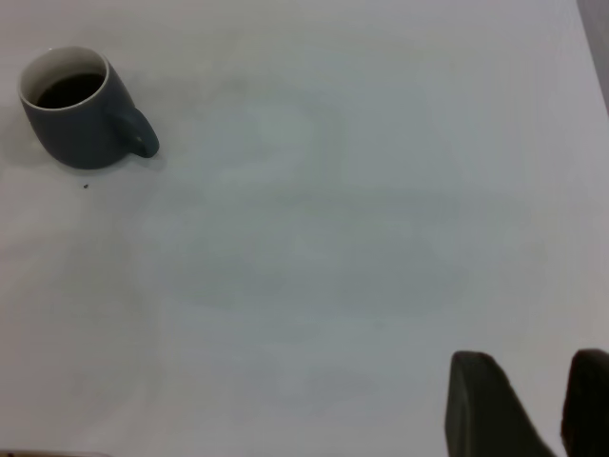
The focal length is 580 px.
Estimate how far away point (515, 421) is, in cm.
9.6
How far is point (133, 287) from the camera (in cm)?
51.6
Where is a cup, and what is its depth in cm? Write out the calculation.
Pixel: (80, 129)
Edges: (40, 142), (125, 87)
Size in pixels = sqrt((125 - 40)**2 + (142 - 87)**2) = 101 px
Physical size ~ 9.8 cm
Depth = focal length * physical size / size in pixels = 580 * 9.8 / 101 = 56.3 cm
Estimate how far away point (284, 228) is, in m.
0.544
